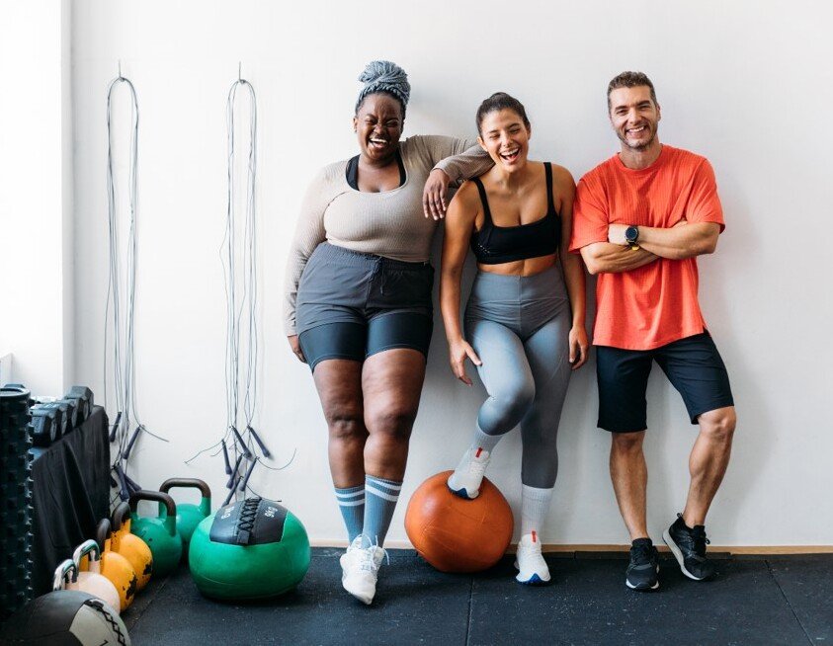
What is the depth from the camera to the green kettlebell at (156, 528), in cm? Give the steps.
Edges: (147, 490), (163, 576)
Actual size across the view ≈ 29.5 cm
Size in the image = √((163 - 147)² + (576 - 490)²) = 87 px
Focal length ≈ 970 px
Depth = focal length · actual size / size in the image = 970 · 29.5 / 87 = 328.9 cm
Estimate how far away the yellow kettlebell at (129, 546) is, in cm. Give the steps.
Edges: (113, 512), (147, 584)
Actual size across the view ≈ 25.3 cm
Size in the image = √((147 - 113)² + (584 - 512)²) = 80 px
Depth = focal length · actual size / size in the image = 970 · 25.3 / 80 = 306.8 cm
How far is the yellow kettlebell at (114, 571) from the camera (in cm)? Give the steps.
Edges: (97, 531), (132, 603)
Actual size across the view ≈ 24.3 cm
Size in the image = √((132 - 97)² + (603 - 531)²) = 80 px
Depth = focal length · actual size / size in the image = 970 · 24.3 / 80 = 294.6 cm
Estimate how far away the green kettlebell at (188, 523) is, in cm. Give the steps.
Edges: (160, 485), (187, 559)
Actual size across the view ≈ 27.5 cm
Size in the image = √((187 - 160)² + (559 - 485)²) = 79 px
Depth = focal length · actual size / size in the image = 970 · 27.5 / 79 = 337.7 cm
